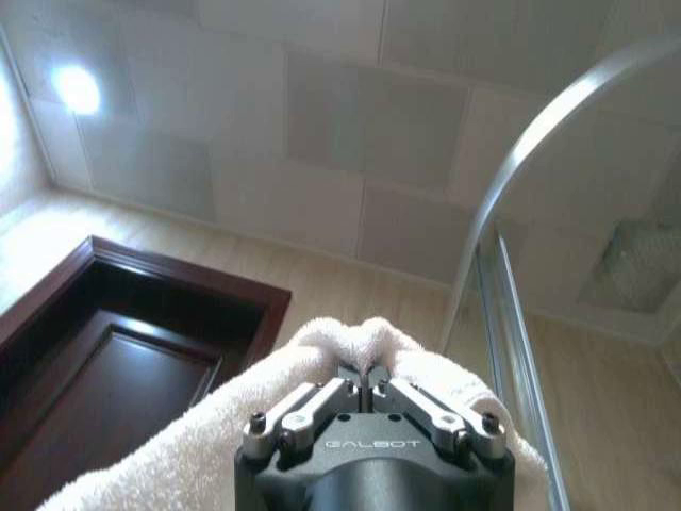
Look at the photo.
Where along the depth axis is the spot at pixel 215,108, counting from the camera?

The camera is 113.0cm from the spot at pixel 215,108.

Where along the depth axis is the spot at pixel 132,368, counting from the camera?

The camera is 104.0cm from the spot at pixel 132,368.

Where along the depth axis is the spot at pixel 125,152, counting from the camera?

The camera is 128.1cm from the spot at pixel 125,152.

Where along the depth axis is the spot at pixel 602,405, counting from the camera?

The camera is 101.2cm from the spot at pixel 602,405.

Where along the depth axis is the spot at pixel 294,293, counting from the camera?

The camera is 116.2cm from the spot at pixel 294,293.

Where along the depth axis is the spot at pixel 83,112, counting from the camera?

The camera is 124.3cm from the spot at pixel 83,112.

